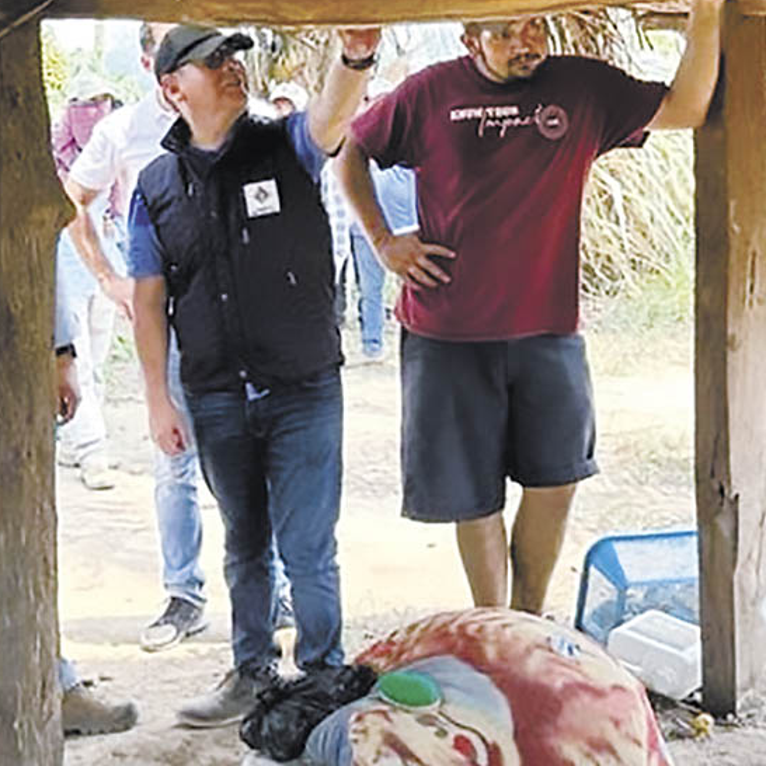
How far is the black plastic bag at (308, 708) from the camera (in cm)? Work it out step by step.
Opposite edges: (256, 758), (356, 664)
Actual size: about 23.2 cm
Size in the image = sqrt((356 - 256)^2 + (758 - 664)^2) = 137 px
Focal length: about 1530 px
Distance = focal length * actual size / size in the image = 1530 * 23.2 / 137 = 259.1 cm
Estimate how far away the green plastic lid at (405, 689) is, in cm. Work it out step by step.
Opposite edges: (377, 683), (442, 697)
Actual size: about 10.2 cm
Size in the image = sqrt((442 - 377)^2 + (697 - 683)^2) = 66 px
Distance = focal length * actual size / size in the image = 1530 * 10.2 / 66 = 236.5 cm
